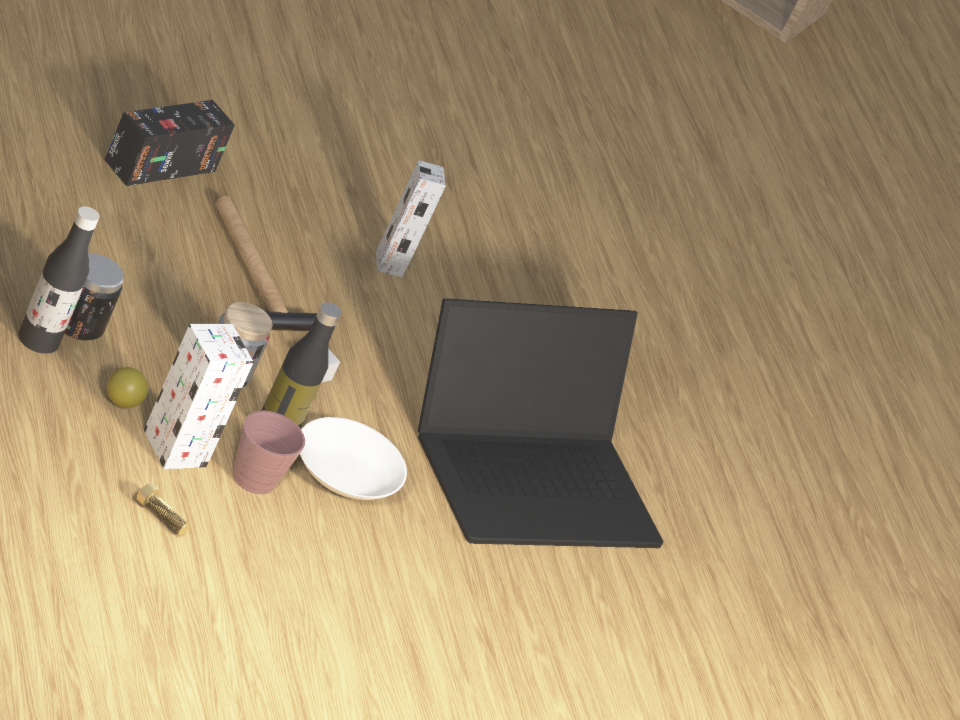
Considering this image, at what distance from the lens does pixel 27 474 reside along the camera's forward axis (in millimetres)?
4682

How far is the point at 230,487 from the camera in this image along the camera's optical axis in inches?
189.79

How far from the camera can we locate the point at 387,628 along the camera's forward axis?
4721mm

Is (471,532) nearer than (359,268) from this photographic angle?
Yes

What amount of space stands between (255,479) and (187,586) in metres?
0.236

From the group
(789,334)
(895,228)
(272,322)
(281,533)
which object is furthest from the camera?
(895,228)

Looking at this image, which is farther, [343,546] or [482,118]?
[482,118]

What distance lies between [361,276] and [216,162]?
28.7 cm

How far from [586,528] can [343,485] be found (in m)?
0.370

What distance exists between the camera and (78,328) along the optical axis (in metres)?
4.921

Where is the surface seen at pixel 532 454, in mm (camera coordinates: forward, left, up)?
(5115, -76, -138)

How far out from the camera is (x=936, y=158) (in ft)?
20.505

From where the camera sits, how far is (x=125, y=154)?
525.0cm

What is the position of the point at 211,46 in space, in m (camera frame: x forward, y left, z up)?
(5.639, 0.431, 0.503)

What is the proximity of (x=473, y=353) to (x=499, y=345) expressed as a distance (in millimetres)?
43

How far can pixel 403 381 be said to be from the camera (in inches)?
202.89

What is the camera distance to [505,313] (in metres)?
5.063
